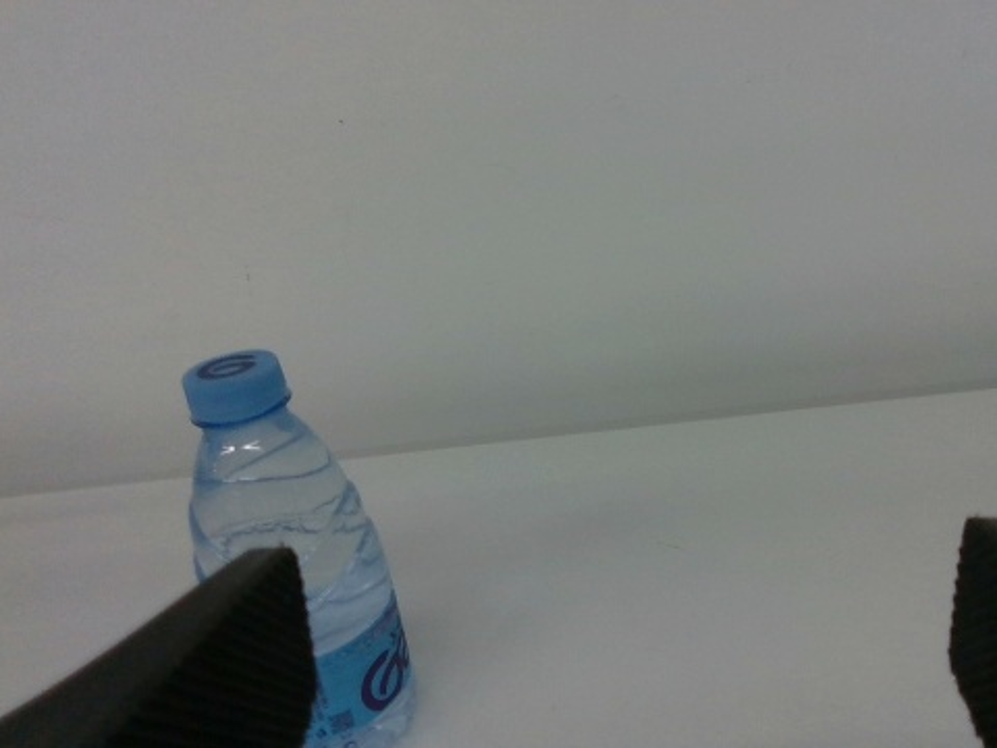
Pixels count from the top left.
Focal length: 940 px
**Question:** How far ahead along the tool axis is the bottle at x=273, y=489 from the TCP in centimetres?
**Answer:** about 19.0 centimetres

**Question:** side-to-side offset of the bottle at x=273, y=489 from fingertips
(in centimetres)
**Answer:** 11.8 centimetres to the left

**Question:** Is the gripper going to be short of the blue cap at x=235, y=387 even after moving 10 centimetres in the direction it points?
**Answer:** yep

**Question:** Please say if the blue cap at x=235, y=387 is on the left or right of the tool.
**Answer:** left

